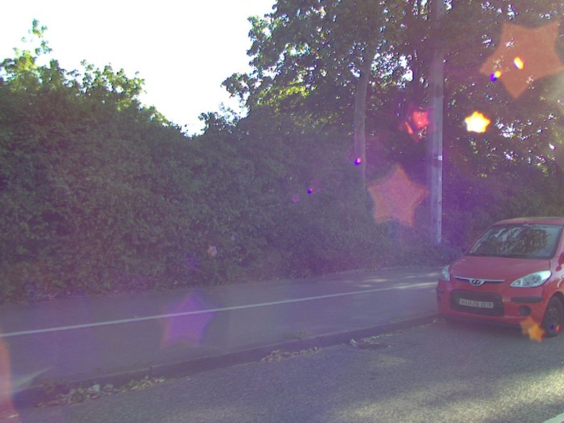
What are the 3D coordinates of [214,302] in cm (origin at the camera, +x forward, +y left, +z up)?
(835, 102, -131)

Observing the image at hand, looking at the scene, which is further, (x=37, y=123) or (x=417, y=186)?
(x=417, y=186)

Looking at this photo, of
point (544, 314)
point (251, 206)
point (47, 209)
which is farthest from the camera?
point (251, 206)

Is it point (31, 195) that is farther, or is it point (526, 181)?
point (526, 181)

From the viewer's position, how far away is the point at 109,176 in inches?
347

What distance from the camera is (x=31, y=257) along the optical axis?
825 cm

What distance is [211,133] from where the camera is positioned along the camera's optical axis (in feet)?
39.5

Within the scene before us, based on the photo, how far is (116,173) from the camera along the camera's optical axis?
9.19m

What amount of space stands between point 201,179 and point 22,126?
10.4 feet

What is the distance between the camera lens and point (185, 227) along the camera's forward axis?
9694mm

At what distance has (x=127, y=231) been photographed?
31.2 feet

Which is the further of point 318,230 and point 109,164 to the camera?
point 318,230

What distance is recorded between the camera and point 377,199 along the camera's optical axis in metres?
13.7

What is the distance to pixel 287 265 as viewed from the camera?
11.4 meters

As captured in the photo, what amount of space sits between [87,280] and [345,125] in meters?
10.0

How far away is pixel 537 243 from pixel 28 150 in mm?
8178

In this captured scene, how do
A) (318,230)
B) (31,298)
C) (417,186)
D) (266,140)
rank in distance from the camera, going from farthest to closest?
(417,186) > (266,140) > (318,230) > (31,298)

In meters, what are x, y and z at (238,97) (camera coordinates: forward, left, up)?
(12.97, 1.02, 2.54)

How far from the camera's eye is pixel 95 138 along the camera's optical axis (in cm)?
909

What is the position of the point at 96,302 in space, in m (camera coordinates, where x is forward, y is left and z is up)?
(8.01, 2.70, -1.26)

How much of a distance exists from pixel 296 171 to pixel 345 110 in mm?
4409

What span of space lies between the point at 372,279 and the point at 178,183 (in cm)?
449

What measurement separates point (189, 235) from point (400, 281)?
4331 mm
